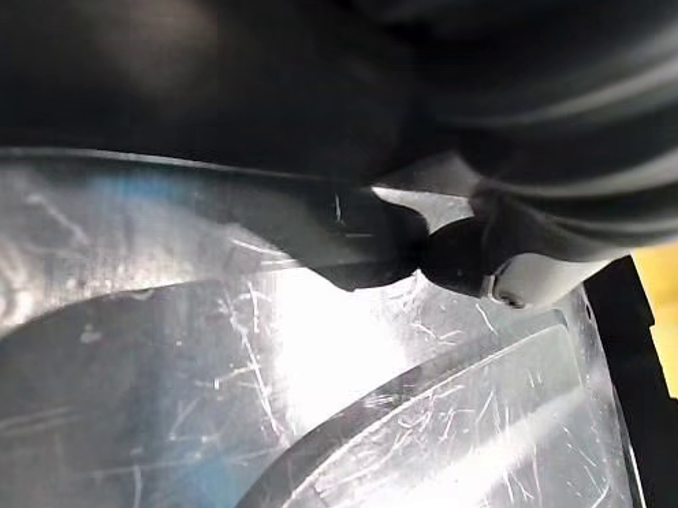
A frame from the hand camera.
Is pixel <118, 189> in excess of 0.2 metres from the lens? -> no
